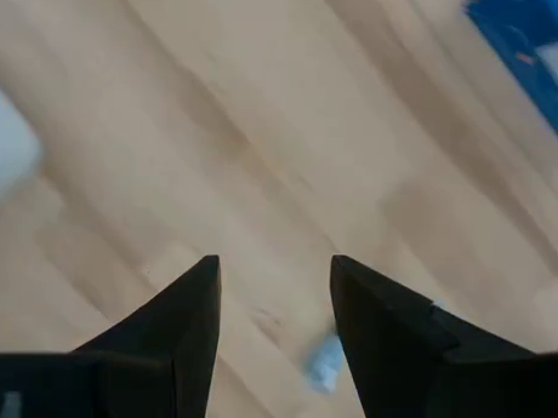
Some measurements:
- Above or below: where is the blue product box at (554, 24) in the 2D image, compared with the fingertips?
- Above
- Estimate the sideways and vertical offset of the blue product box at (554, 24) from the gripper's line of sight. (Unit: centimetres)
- Right: 18.7 centimeters and up: 7.5 centimeters
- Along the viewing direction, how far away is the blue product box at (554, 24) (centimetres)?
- 24.8 centimeters
